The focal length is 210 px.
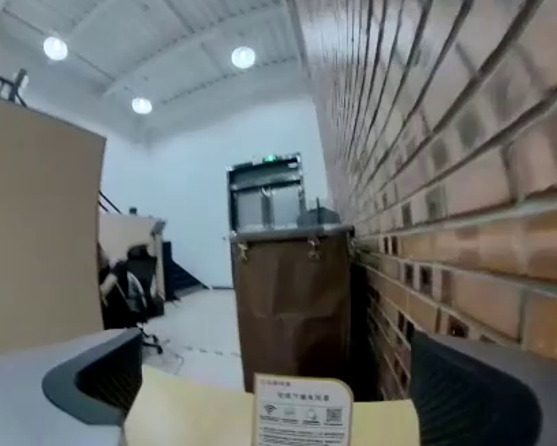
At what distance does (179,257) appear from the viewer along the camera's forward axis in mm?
5326

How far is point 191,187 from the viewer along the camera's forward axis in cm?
543.9

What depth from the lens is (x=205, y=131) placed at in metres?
5.494

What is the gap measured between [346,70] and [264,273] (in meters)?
0.799

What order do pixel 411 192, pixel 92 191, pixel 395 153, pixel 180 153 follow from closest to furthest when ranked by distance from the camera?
pixel 411 192
pixel 395 153
pixel 92 191
pixel 180 153

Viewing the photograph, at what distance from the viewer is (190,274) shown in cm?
504.0

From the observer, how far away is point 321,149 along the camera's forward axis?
4.742m

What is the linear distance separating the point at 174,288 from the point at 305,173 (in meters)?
3.842

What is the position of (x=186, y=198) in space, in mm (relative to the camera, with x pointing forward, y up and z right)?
(5444, 708, -2576)

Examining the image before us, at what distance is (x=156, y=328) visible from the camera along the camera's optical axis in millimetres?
2287

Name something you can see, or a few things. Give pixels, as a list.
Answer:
- card stand (302, 423)

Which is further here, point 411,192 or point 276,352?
point 276,352

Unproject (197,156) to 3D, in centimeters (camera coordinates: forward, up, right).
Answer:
(549.2, 192.5, -229.7)

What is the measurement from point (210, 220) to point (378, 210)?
5.064 meters

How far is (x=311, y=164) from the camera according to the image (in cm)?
475.3

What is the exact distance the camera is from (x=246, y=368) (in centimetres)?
62.3

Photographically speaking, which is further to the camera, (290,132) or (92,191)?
(290,132)

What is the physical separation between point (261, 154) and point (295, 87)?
2105 millimetres
